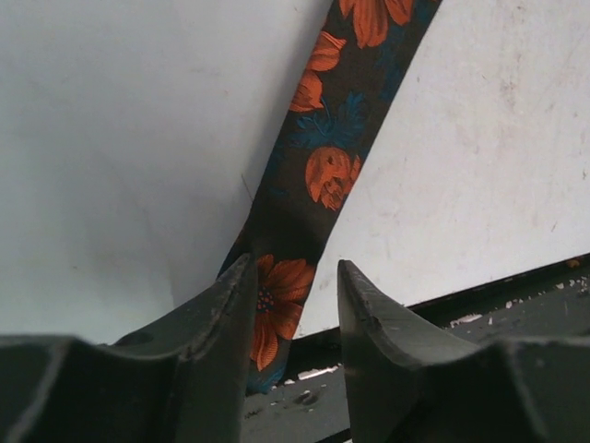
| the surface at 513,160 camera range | 8.4 inches |
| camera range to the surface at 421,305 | 8.2 inches |
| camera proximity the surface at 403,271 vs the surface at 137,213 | the surface at 137,213 |
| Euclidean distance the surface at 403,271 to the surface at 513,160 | 3.6 inches |
